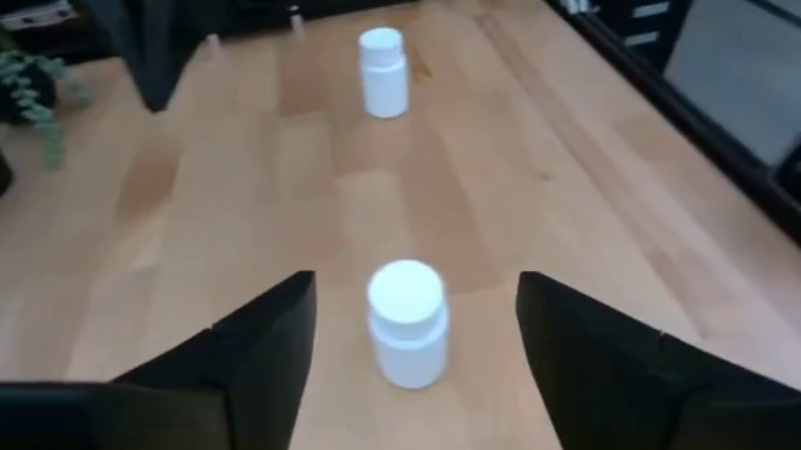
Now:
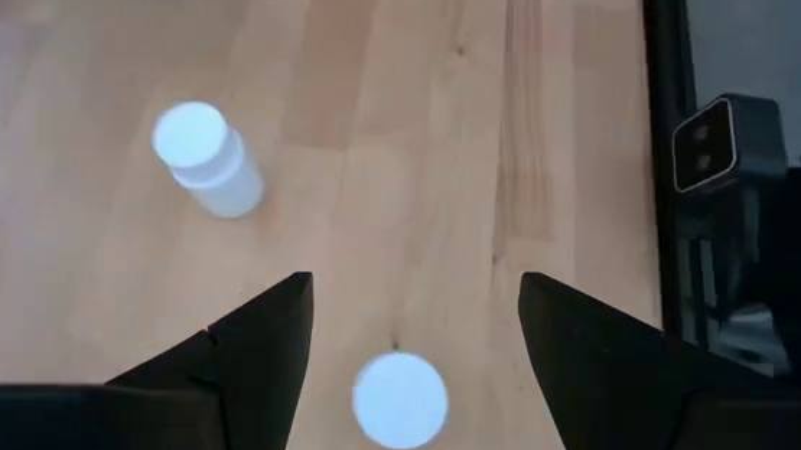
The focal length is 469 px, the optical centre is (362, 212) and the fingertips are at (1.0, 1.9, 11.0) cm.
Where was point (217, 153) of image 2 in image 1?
[437, 307]
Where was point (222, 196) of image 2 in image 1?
[416, 361]
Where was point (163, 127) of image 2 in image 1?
[376, 287]
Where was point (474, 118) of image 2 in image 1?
[594, 223]
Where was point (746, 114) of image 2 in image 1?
out of view
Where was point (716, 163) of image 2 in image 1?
out of view
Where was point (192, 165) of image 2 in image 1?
[416, 320]
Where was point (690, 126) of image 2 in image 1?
[787, 166]
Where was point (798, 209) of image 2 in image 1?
out of view
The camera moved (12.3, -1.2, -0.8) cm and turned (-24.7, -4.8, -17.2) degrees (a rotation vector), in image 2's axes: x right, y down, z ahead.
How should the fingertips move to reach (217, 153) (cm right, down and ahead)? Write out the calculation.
Same point in image 1: (437, 307)
Lens distortion: small
Corrected for the turn = (437, 307) rotated by (24.7, 4.8, 17.2) degrees = (476, 129)
Shift in x = 476 - 217 = 259 px
Pixels from centre = 476 - 362 = 114 px
Depth = (focal length · move right - pixels from centre · move ahead) / shift = (469 · 12.3 - 114 · (-0.8)) / 259 = (5768.7 - (-91.2)) / 259 = 5859.9 / 259 = 22.6 cm
Right of the camera = (x - centre x) · depth / focal length = (217 - 362) · 22.6 / 469 = -7.0 cm
Down from the camera = (y - centre y) · depth / focal length = (153 - 212) · 22.6 / 469 = -2.8 cm
Offset = (right, down, depth) - fingertips = (-7.0, -2.8, 22.6) - (1.0, 1.9, 11.0) = (-8.0, -4.7, 11.6) cm
Is that point where the fingertips would close? no
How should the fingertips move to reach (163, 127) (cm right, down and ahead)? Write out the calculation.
Same point in image 1: (376, 287)
Lens distortion: small
Corrected for the turn = (376, 287) rotated by (24.7, 4.8, 17.2) degrees = (424, 91)
Shift in x = 424 - 163 = 261 px
Pixels from centre = 424 - 362 = 62 px
Depth = (focal length · move right - pixels from centre · move ahead) / shift = (469 · 12.3 - 62 · (-0.8)) / 261 = (5768.7 - (-49.6)) / 261 = 5818.3 / 261 = 22.3 cm
Right of the camera = (x - centre x) · depth / focal length = (163 - 362) · 22.3 / 469 = -9.5 cm
Down from the camera = (y - centre y) · depth / focal length = (127 - 212) · 22.3 / 469 = -4.0 cm
Offset = (right, down, depth) - fingertips = (-9.5, -4.0, 22.3) - (1.0, 1.9, 11.0) = (-10.5, -5.9, 11.3) cm
Is that point where the fingertips would close? no
